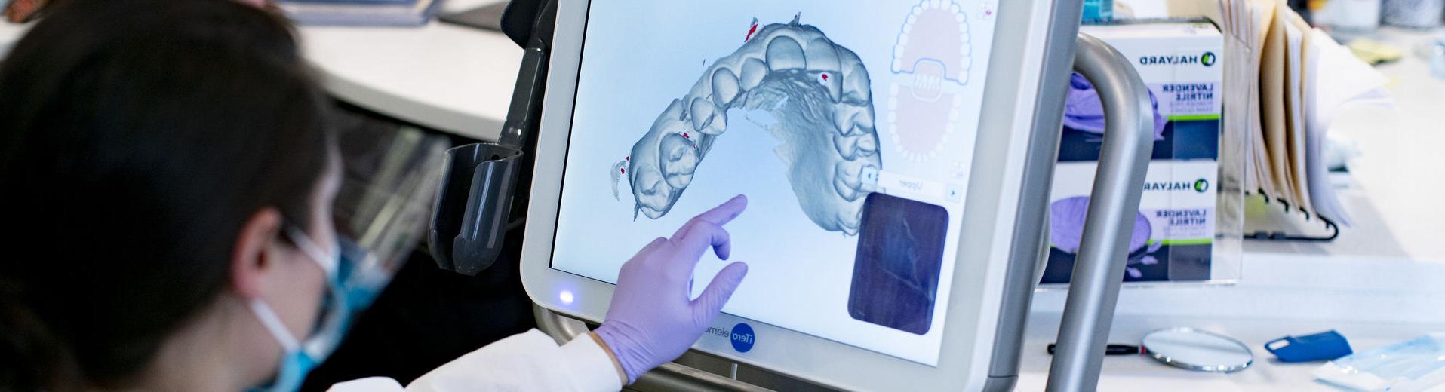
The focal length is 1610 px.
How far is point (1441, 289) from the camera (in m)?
1.54
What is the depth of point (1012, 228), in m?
1.15
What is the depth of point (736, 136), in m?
1.24
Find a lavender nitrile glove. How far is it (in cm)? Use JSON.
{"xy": [666, 293], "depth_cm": 123.5}
